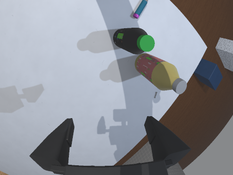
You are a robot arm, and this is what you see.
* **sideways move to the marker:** Right 99 mm.
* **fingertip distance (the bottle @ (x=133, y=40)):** 155 mm.
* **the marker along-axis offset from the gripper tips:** 261 mm.
